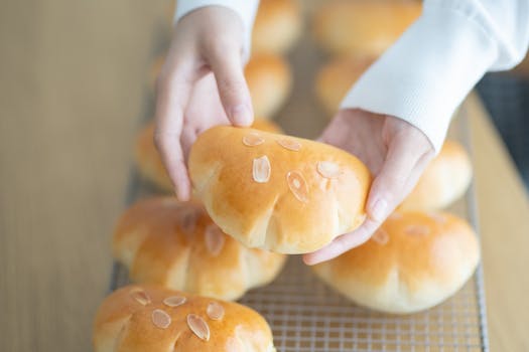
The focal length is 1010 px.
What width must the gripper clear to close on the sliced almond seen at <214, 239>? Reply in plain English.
Around 1.5 centimeters across.
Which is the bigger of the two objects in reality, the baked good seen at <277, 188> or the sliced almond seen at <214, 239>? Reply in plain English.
It's the baked good.
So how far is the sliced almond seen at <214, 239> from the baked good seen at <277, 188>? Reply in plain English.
Around 10.8 centimeters, point to point.
